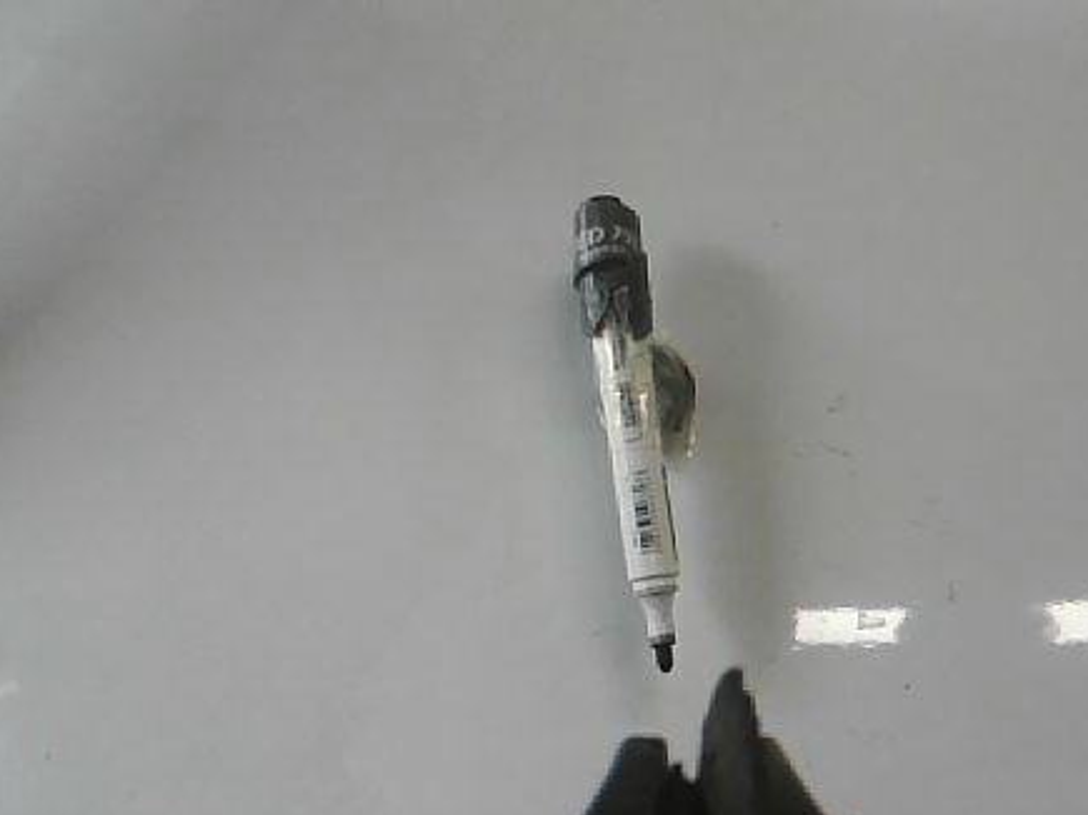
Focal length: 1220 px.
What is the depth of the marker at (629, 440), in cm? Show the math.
True size ≈ 12.1 cm
Endpoints: (602, 195), (652, 645)
Size in pixels = √((652 - 602)² + (645 - 195)²) = 453 px
Depth = focal length × true size / size in pixels = 1220 × 12.1 / 453 = 32.6 cm
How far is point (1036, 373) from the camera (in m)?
0.372
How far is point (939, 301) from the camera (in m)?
0.376
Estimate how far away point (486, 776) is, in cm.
35.6
